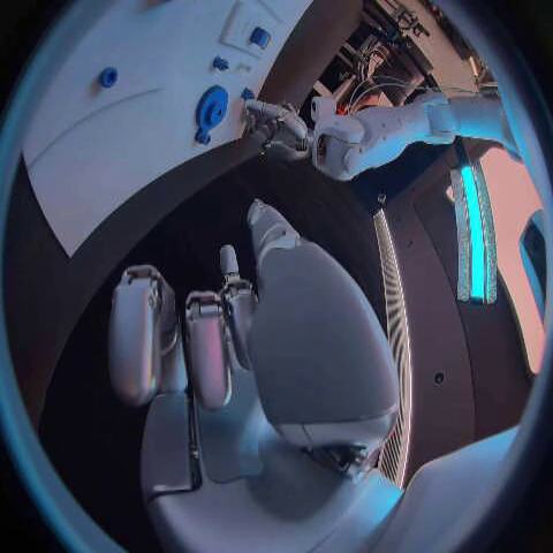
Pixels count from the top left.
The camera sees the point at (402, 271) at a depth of 1.41 metres.
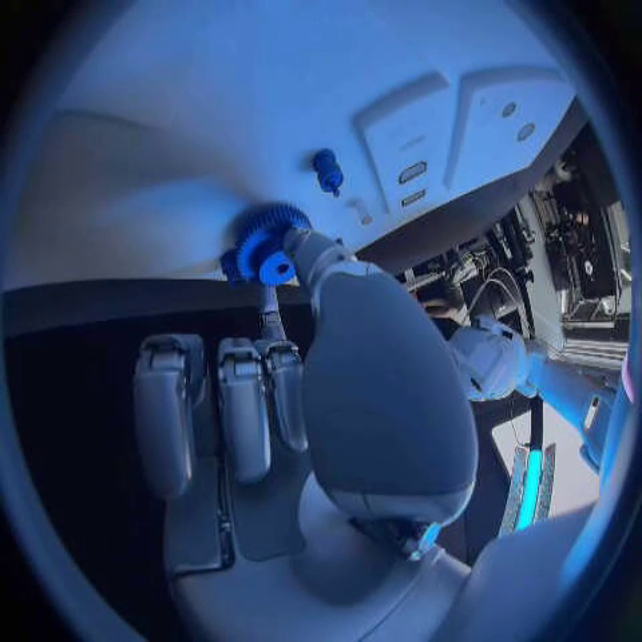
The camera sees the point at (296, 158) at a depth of 0.08 metres.
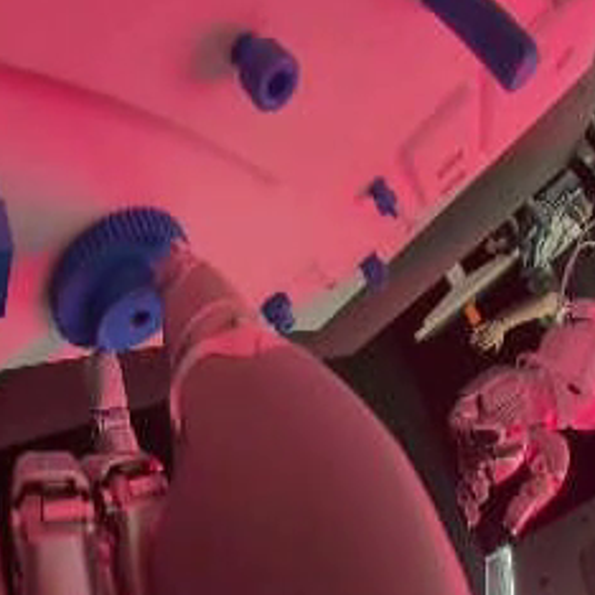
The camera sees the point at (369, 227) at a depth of 0.27 metres.
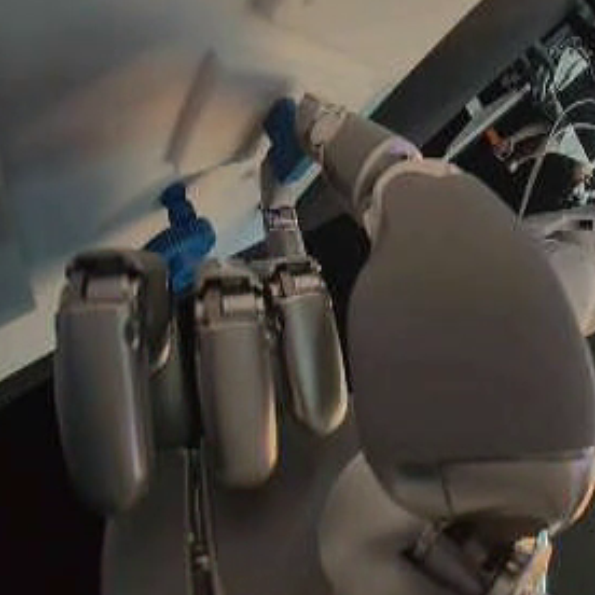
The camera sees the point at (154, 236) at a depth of 0.17 metres.
